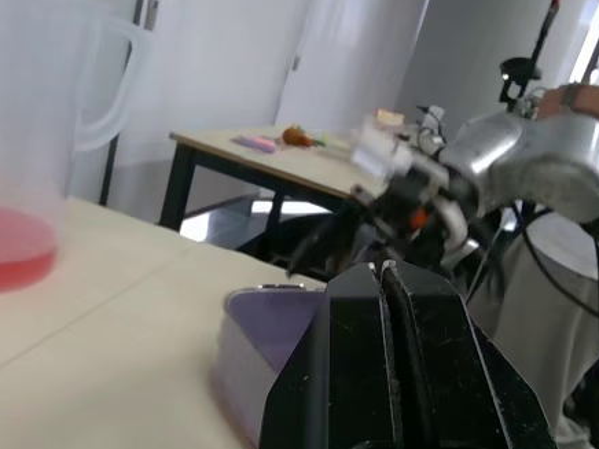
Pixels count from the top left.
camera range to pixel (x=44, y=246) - 52.5 centimetres
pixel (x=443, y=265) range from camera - 34.9 centimetres
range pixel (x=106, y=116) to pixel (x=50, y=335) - 22.2 centimetres
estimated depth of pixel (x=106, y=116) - 54.5 centimetres
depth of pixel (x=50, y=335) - 44.1 centimetres
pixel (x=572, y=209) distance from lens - 36.7 centimetres
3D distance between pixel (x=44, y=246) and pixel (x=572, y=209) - 46.2 centimetres
